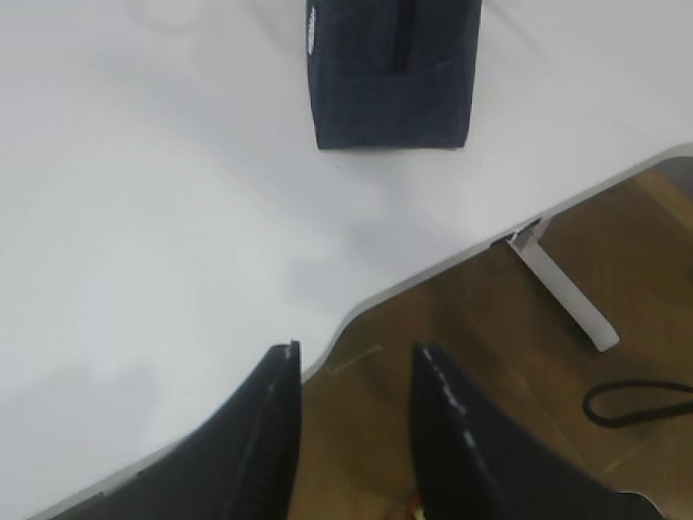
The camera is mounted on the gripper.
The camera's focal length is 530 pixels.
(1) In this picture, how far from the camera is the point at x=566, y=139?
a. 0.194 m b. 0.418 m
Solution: b.
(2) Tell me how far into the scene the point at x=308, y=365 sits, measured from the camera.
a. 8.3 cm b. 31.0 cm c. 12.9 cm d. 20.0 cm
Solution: b.
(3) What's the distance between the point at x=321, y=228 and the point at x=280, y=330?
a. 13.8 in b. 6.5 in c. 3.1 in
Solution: c.
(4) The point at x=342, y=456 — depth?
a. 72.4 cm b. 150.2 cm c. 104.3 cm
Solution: c.
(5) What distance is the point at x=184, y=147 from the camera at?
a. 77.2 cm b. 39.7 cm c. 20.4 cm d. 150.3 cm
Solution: b.
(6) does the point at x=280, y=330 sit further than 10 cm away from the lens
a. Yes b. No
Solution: a.
